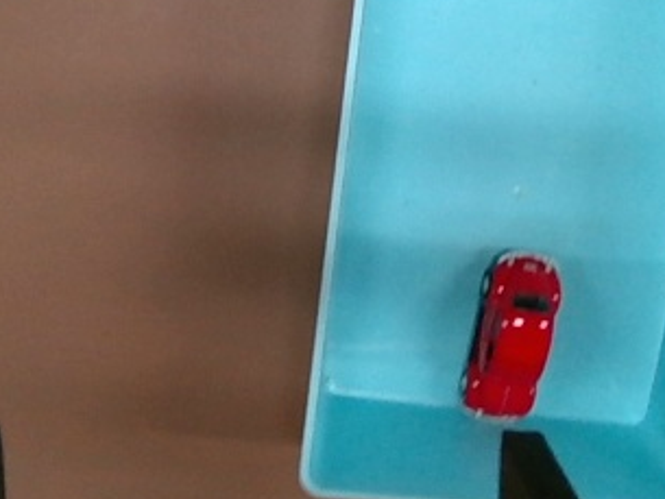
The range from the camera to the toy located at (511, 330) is 50.9 cm.
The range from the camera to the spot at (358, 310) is 55.9 cm.
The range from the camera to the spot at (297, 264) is 54.7 cm.
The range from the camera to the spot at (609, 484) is 52.3 cm.
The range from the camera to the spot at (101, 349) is 56.4 cm.
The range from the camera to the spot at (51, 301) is 55.3 cm.
